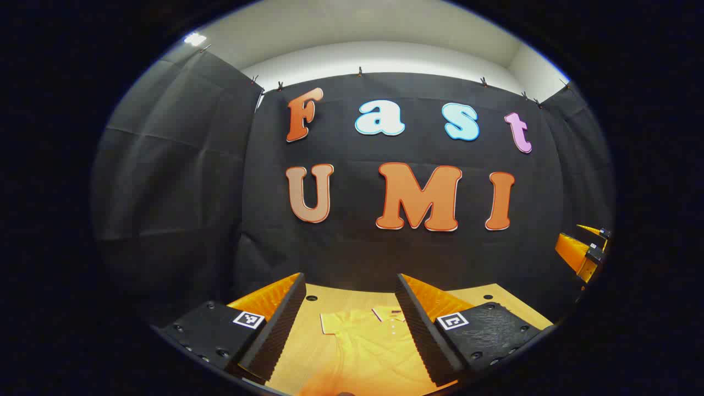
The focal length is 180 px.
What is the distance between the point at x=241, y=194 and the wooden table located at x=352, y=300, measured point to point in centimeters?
84.7 centimeters
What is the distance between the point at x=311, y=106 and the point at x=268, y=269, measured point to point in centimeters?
106.0 centimeters
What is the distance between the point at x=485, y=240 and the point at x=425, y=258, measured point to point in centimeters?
29.9 centimeters
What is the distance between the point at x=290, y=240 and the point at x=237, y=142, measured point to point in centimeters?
69.0 centimeters
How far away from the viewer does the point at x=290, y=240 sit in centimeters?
84.4 centimeters
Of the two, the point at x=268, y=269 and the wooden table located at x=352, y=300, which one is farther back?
The point at x=268, y=269
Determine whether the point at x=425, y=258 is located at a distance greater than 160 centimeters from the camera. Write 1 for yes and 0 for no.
0
